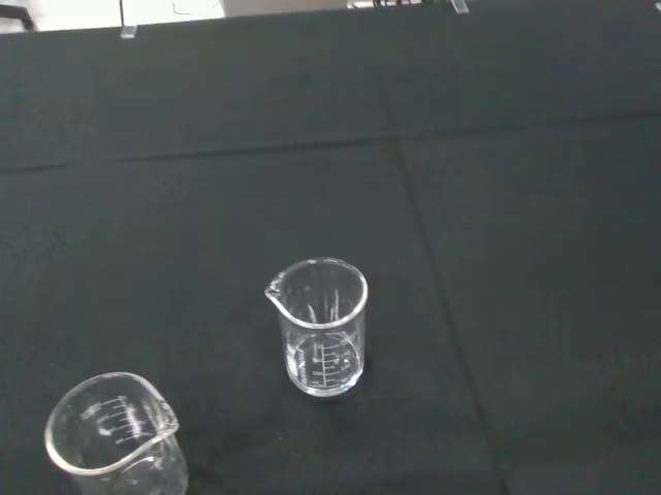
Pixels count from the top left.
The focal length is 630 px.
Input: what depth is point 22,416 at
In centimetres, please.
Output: ~49.7 cm
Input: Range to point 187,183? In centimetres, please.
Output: ~69.2 cm
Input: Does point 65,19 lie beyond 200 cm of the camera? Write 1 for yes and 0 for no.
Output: 1
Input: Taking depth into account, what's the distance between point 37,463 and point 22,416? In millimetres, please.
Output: ~46 mm
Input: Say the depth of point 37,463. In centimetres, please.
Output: ~46.9 cm
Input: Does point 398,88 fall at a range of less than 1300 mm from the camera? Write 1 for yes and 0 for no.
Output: 1
